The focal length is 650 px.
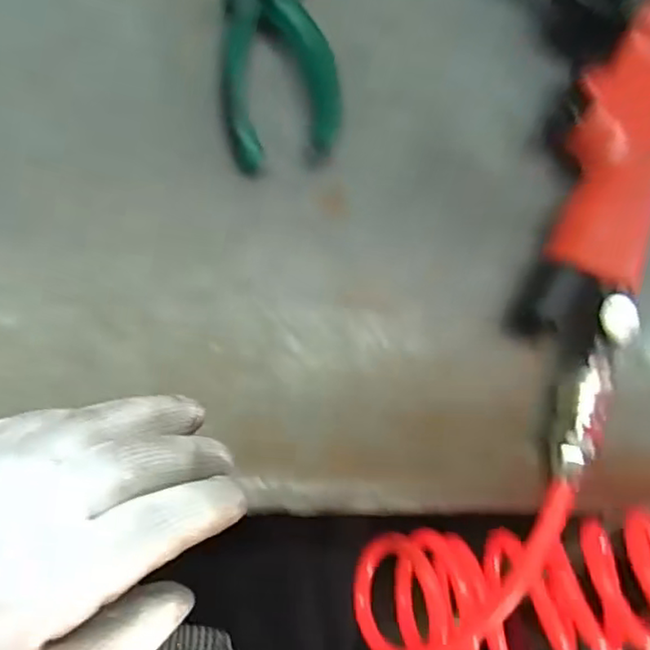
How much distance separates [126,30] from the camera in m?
0.321

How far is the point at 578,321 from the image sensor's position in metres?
0.322

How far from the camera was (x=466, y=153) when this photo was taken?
0.345 m

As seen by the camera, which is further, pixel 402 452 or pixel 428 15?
pixel 428 15

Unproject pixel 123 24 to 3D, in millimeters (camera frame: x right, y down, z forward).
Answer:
(-100, -145, 322)

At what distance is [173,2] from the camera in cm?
32.7

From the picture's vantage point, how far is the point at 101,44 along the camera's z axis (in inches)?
12.55

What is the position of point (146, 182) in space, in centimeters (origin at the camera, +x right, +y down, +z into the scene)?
(-8.7, -6.7, 31.1)

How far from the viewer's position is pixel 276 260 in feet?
1.043

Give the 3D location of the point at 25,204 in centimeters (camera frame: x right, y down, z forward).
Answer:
(-14.2, -5.6, 29.4)

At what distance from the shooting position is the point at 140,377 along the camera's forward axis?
28.8 centimetres

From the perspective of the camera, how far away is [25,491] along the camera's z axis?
0.595ft

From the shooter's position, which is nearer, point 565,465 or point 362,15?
point 565,465

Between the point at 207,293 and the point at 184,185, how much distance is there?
0.176 ft

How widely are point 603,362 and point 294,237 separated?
153mm

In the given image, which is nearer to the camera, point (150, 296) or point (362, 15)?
point (150, 296)

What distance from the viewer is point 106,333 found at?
29.1 cm

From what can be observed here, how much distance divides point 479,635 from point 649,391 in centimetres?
15.4

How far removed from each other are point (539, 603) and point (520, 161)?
0.711 ft

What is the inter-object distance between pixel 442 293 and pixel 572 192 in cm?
7.6
